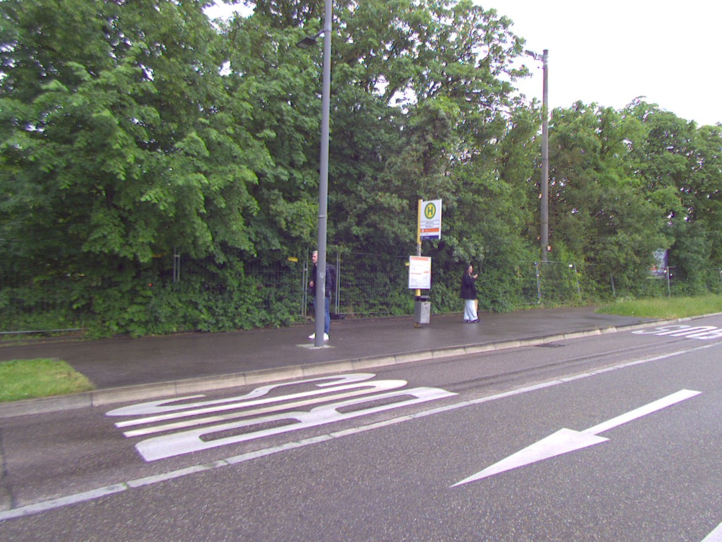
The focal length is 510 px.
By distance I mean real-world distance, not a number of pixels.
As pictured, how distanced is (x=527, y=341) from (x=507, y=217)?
10199 mm

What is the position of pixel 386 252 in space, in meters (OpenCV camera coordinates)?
(0.85, -0.57, 16.41)

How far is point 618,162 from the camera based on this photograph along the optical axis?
28.8 metres

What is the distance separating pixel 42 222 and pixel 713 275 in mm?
38180

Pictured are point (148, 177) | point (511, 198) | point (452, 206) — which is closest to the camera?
point (148, 177)

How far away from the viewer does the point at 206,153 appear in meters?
11.1

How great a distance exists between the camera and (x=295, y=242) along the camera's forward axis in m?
13.9

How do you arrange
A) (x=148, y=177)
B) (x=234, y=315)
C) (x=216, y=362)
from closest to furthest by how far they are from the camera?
(x=216, y=362), (x=148, y=177), (x=234, y=315)

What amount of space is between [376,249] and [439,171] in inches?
171

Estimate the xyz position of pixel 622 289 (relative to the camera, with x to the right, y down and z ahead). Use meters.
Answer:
(13.72, 0.93, 25.76)

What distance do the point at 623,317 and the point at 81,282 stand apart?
15.7 m

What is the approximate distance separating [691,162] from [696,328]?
23.5 meters

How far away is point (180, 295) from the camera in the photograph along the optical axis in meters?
12.1

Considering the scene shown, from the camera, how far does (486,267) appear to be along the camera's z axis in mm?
19247

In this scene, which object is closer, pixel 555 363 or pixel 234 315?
pixel 555 363

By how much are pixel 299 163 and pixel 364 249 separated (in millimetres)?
3354

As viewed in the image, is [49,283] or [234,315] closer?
[49,283]

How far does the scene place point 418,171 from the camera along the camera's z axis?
1584 centimetres

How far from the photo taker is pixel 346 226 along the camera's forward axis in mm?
15061

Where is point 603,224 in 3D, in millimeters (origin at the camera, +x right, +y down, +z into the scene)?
(13936, -2578, 28285)

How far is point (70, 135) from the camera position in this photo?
33.0 ft

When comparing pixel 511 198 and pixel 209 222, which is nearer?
pixel 209 222

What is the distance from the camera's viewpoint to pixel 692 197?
109 feet
